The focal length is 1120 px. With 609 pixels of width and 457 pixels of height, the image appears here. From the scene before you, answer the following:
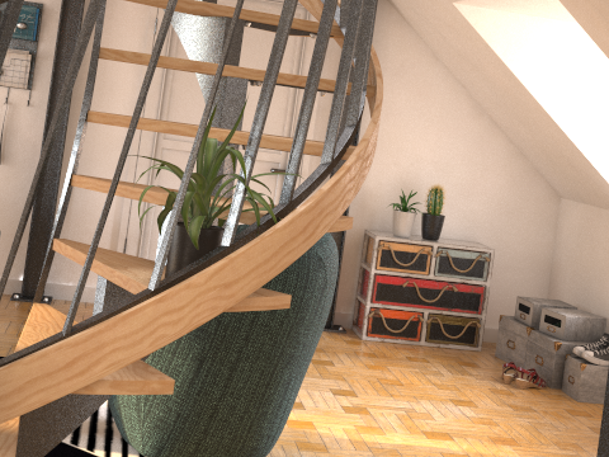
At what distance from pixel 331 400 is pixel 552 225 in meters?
2.88

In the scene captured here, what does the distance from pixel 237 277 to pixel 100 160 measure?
14.7 ft

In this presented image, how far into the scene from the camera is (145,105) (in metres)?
7.48

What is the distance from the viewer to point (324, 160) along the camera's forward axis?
11.8 ft

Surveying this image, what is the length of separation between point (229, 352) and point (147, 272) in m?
0.94

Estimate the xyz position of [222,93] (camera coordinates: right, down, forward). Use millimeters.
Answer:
(-303, -500, 4154)

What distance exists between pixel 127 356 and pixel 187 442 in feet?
4.81

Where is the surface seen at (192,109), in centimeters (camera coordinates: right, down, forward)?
(-75, -80, 755)

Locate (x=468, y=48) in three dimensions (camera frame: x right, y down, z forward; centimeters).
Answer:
(103, -112, 694)

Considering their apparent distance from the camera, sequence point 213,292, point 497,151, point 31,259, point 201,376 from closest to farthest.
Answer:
point 213,292
point 201,376
point 31,259
point 497,151

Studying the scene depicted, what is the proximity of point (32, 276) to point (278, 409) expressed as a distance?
3.37 meters

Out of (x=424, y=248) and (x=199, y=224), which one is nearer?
(x=199, y=224)

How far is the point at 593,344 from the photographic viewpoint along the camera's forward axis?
6737mm

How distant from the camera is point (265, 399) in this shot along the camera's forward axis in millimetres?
4484

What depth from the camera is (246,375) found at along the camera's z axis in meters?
4.41

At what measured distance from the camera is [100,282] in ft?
11.7

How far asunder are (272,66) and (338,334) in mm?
4501

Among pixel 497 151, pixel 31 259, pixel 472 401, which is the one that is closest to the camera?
pixel 472 401

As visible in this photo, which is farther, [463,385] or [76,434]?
[463,385]

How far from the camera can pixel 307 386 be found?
240 inches

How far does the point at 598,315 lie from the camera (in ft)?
23.2

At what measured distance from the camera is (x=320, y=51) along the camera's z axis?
3439 millimetres

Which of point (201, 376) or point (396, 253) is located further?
point (396, 253)
